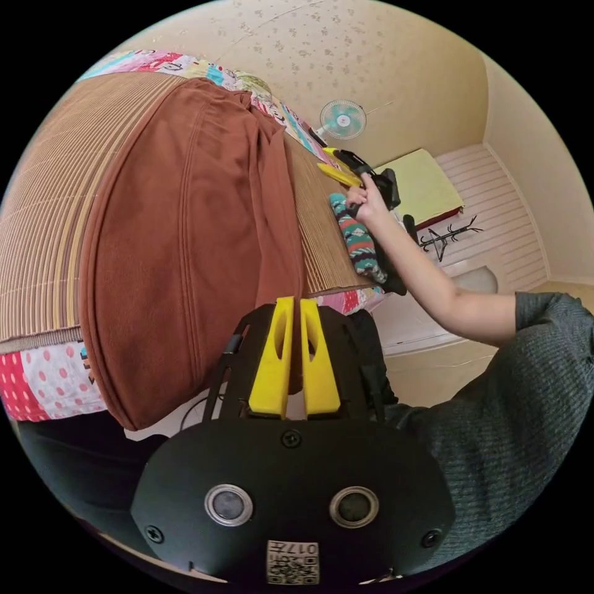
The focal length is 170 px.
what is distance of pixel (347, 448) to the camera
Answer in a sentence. Measured from the camera, pixel (347, 448) is 43 millimeters away.
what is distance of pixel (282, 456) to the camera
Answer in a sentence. Measured from the camera, pixel (282, 456) is 41 millimeters away.
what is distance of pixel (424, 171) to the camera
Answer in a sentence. Measured from the camera, pixel (424, 171) is 1608 millimeters away.
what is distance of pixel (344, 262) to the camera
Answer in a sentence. Measured from the camera, pixel (344, 262) is 595 millimeters away.
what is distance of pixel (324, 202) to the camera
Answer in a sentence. Measured from the camera, pixel (324, 202) is 659 millimeters away.
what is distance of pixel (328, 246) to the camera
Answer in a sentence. Measured from the camera, pixel (328, 246) is 534 millimeters away.
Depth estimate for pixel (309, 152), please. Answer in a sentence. The camera is separated from pixel (309, 152) by 808 millimeters.
